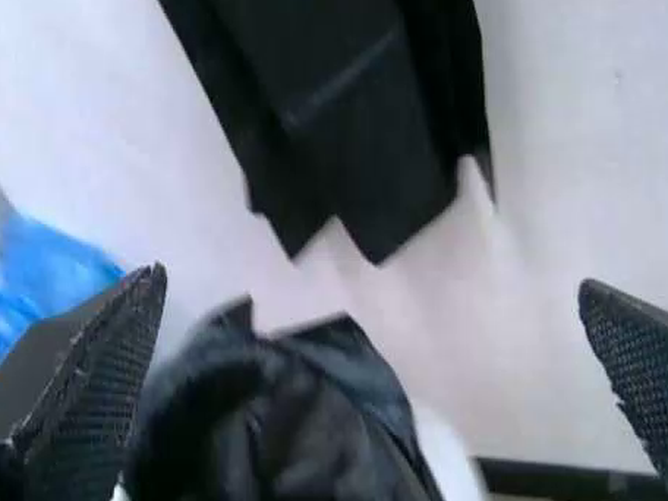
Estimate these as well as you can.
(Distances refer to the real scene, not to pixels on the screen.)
Straight-line distance, the point at (189, 141) to the point at (312, 303): 21.0 cm.
Straight-line distance, the point at (570, 352) to the point at (177, 172): 46.4 cm.
Straight-line distance, the point at (114, 202) to the point at (640, 466): 70.2 cm.
Along the camera's viewing axis, the point at (255, 192) is 48.5 cm out.
Out of the point at (570, 352) and the point at (312, 303), the one further from the camera is the point at (312, 303).
In camera coordinates, the point at (177, 172) has a depth of 55.2 cm.
The estimated depth of the point at (114, 202) from the camera is 61.3 cm.
